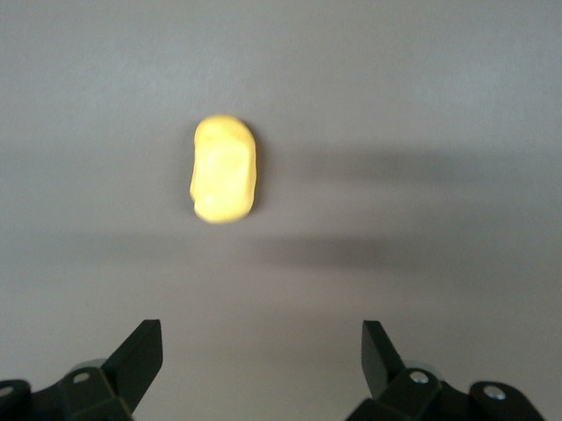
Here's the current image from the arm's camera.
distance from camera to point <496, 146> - 12.0 in
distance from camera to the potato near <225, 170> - 10.9 in
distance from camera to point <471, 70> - 11.4 in
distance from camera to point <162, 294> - 13.8 in
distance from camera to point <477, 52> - 11.3 in
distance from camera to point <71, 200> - 13.0 in
